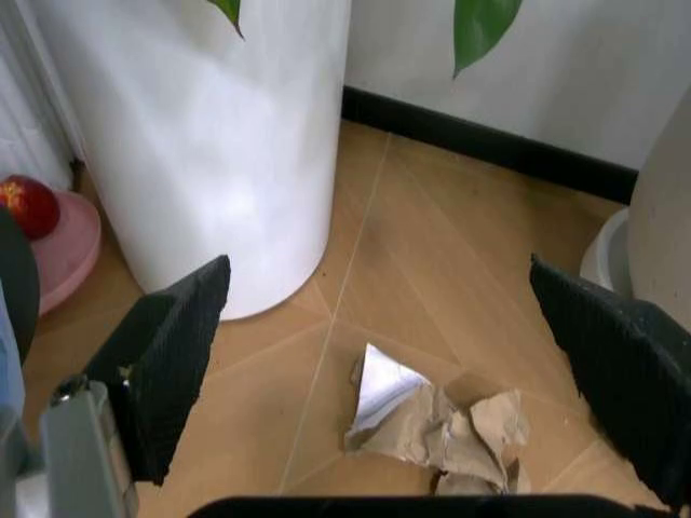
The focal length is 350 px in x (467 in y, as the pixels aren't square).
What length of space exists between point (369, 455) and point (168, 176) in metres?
0.334

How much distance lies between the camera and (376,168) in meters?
0.725

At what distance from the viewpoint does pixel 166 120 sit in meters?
0.323

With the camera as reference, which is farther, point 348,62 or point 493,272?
point 348,62

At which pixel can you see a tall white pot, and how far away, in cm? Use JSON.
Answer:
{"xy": [216, 141], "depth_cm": 34.1}

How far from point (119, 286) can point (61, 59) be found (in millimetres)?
275

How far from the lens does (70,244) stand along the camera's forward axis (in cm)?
53.6

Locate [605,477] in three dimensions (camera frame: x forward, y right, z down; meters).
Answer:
(0.433, 0.336, 0.207)

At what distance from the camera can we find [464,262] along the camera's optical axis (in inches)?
23.88

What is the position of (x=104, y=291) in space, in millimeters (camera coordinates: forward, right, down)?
(511, -355, 35)

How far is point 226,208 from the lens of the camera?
15.40 inches

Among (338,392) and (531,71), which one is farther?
(531,71)

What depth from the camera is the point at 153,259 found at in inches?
17.45

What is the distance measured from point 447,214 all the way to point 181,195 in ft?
1.582

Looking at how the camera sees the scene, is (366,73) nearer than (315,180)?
No

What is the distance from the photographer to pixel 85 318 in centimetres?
48.7

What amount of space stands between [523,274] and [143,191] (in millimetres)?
587

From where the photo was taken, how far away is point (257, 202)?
0.401 metres
